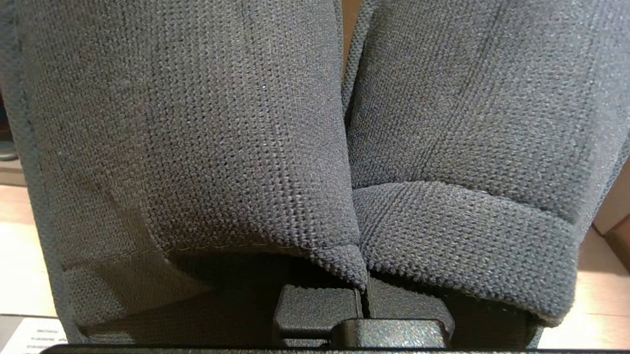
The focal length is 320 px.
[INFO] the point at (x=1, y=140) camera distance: 87.0 cm
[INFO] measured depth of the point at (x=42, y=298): 69.2 cm
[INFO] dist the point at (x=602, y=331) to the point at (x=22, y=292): 135.6 cm
